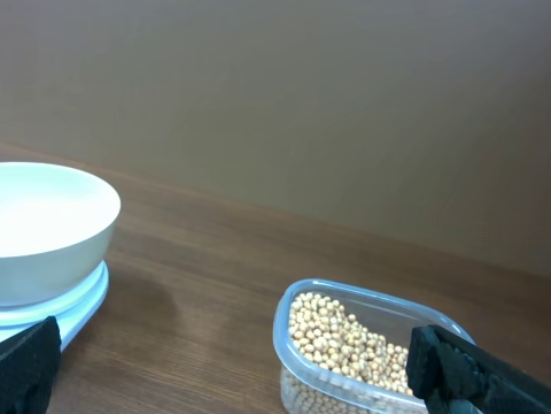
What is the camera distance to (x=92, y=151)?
25.01 inches

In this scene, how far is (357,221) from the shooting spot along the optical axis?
63.7cm

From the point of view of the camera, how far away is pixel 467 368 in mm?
79

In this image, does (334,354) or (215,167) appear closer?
(334,354)

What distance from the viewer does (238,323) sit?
0.374m

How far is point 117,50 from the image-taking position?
56.2cm

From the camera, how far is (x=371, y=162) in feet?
1.954

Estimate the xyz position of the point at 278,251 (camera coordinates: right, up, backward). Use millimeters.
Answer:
(3, -61, -520)

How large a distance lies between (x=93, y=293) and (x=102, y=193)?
0.316 ft

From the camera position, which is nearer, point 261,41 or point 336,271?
point 336,271

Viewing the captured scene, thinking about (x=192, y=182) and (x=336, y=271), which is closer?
(x=336, y=271)

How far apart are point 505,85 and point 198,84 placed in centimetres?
43.7

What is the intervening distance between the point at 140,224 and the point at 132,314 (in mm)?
178

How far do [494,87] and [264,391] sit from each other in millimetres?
498

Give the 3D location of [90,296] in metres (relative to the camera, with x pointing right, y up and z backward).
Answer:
(-0.168, -0.081, -0.322)

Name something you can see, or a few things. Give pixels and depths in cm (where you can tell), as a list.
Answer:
- empty white bowl (4, 230): 34.0 cm
- clear tub (302, 305)

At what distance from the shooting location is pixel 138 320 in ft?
1.128

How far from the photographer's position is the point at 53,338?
8.7 centimetres
